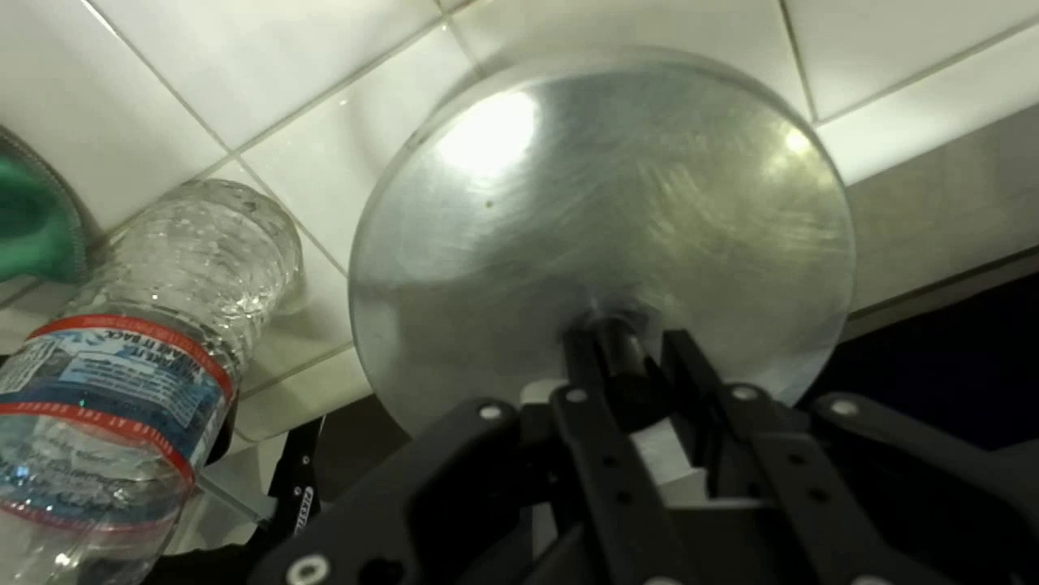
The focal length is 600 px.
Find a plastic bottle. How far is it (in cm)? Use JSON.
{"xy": [122, 391], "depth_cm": 17.8}
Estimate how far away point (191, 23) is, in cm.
22.7
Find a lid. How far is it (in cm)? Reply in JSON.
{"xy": [601, 203], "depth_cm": 15.6}
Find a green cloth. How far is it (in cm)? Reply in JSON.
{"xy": [32, 220], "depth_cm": 26.7}
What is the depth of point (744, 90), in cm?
14.4
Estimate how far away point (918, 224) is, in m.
1.376
